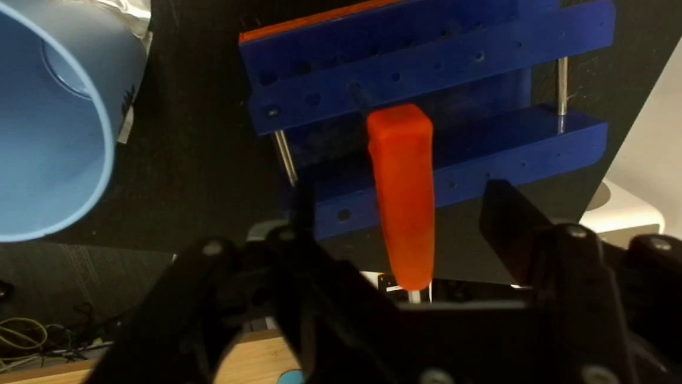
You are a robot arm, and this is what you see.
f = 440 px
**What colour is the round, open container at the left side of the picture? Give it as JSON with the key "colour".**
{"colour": "light blue"}

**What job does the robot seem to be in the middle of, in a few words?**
Possibly picking up or placing an object at a rack

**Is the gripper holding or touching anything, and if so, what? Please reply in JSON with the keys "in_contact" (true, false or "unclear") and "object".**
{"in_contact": "unclear", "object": "possibly the long orange piece between the jaws"}

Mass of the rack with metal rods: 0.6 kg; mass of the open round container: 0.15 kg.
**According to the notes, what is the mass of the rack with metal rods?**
0.6 kg

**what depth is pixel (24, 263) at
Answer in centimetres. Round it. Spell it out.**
one hundred forty-one centimetres

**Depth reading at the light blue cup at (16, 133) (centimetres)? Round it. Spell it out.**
twenty centimetres

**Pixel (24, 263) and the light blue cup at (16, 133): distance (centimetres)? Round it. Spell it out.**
one hundred fifty-three centimetres

